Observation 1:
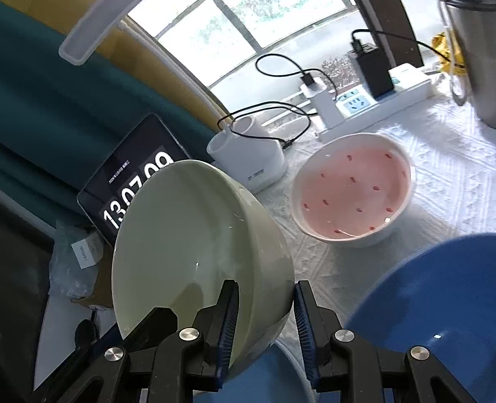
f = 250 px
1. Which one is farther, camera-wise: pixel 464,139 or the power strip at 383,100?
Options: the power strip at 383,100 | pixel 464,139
the power strip at 383,100
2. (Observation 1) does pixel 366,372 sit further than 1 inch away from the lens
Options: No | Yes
Yes
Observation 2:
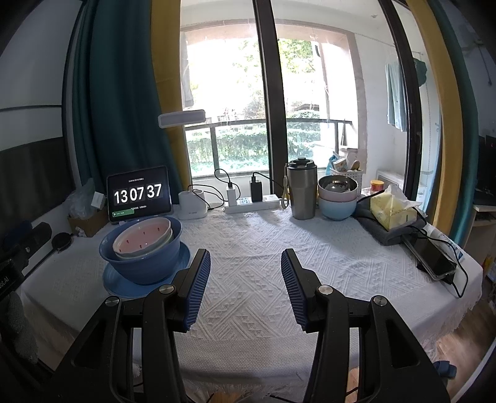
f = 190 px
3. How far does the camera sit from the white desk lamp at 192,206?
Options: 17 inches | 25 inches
25 inches
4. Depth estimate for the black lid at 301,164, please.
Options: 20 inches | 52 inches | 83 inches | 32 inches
20 inches
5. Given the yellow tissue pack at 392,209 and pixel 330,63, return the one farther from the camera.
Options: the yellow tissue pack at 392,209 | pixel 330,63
pixel 330,63
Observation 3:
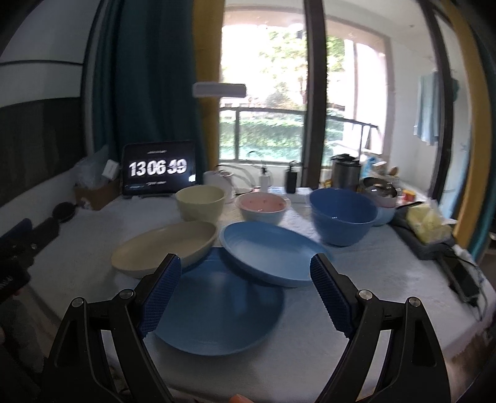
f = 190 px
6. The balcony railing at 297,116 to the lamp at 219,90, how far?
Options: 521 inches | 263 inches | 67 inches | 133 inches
67 inches
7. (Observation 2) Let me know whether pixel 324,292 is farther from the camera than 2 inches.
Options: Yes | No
Yes
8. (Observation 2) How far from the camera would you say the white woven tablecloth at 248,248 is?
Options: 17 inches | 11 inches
17 inches
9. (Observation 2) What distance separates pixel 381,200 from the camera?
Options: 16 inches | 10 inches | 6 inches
16 inches
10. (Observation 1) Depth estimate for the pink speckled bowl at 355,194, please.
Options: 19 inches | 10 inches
10 inches
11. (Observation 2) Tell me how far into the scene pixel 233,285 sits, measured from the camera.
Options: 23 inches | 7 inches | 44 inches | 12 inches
12 inches
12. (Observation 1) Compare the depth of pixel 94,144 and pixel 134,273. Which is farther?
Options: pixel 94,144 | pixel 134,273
pixel 94,144
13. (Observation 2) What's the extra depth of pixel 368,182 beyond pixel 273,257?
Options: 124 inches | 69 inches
69 inches
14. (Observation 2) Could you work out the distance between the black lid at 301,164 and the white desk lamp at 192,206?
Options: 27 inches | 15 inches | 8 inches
15 inches
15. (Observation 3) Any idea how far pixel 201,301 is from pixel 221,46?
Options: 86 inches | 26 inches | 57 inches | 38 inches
26 inches
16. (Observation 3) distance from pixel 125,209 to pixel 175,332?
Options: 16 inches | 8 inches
16 inches
